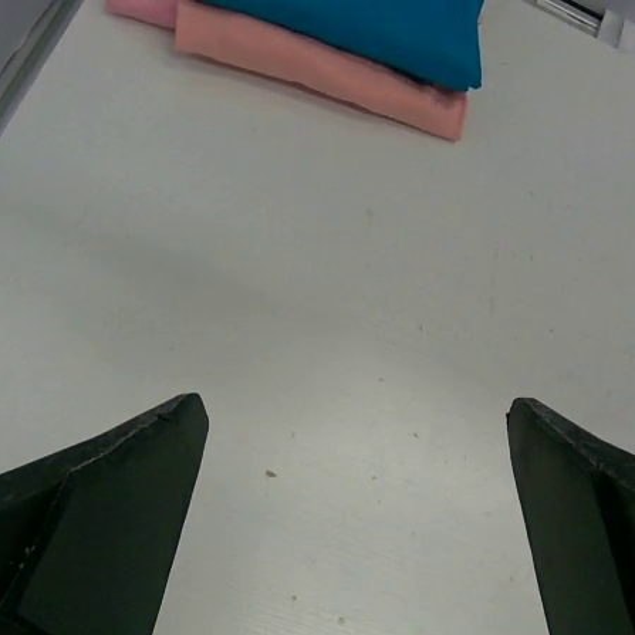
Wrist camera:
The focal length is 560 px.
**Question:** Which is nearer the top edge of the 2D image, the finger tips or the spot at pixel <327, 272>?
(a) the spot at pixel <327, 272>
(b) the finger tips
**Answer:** (a)

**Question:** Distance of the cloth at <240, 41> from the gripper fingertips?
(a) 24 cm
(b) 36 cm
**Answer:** (b)

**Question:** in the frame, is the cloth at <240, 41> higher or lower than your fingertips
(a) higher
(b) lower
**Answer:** (a)

